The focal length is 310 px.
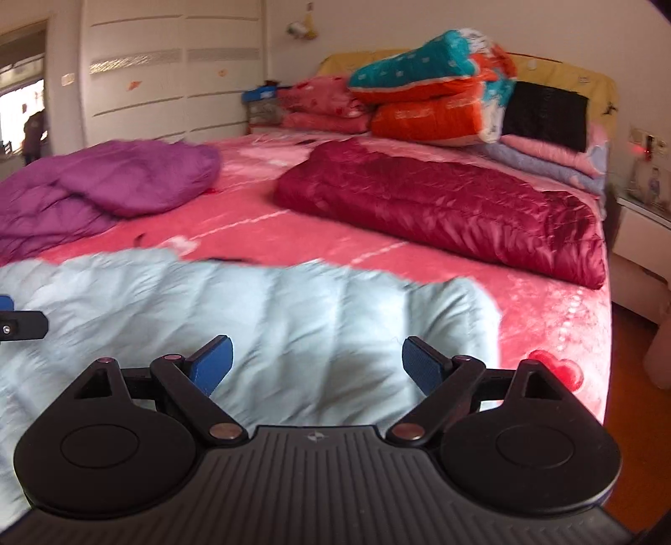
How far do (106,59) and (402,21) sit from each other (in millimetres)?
2090

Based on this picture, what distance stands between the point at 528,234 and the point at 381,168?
25.0cm

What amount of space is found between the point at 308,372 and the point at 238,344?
0.165ft

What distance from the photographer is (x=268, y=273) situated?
25.3 cm

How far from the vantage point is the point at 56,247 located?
37.2 centimetres

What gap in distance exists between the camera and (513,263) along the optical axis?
0.338 m

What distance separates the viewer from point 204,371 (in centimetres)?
9.8

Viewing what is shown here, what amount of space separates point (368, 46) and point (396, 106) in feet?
3.093

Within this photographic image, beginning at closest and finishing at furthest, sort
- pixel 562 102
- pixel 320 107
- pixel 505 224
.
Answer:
pixel 505 224, pixel 562 102, pixel 320 107

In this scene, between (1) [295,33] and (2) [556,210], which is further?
(1) [295,33]

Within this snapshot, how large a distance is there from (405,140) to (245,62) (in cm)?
201.1

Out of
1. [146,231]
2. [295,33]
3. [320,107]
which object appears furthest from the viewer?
[295,33]

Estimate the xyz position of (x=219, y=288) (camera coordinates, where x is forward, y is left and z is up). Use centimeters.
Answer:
(22.9, 8.1, -1.4)

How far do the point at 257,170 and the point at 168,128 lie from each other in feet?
6.415

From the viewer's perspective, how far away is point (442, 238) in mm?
370

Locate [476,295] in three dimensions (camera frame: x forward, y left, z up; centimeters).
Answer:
(21.6, -11.4, -2.0)

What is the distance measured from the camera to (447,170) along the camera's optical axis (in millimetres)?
470

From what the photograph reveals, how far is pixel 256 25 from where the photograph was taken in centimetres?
218.7

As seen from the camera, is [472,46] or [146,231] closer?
[146,231]

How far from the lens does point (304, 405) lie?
151 mm

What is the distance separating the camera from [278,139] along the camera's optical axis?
1.295 meters

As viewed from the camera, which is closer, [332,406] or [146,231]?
[332,406]

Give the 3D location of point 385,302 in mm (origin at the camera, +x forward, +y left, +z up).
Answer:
(227, -45, -24)
